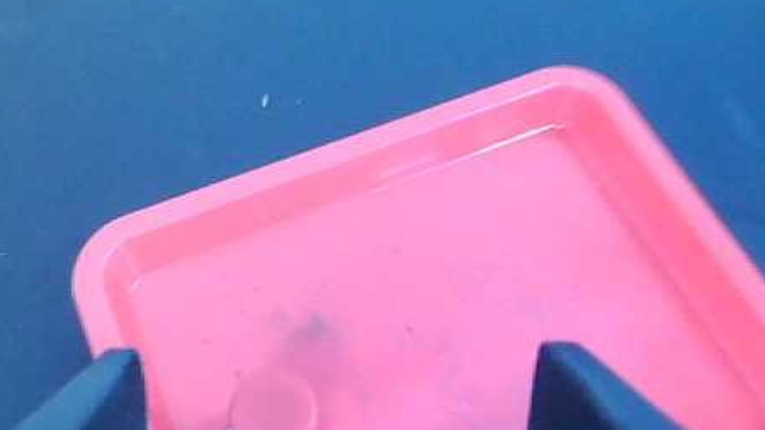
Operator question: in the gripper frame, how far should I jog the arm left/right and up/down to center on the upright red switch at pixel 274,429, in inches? left by 1.1 inches, then down by 5.8 inches
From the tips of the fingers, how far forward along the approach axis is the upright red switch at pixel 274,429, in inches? 7.4 inches
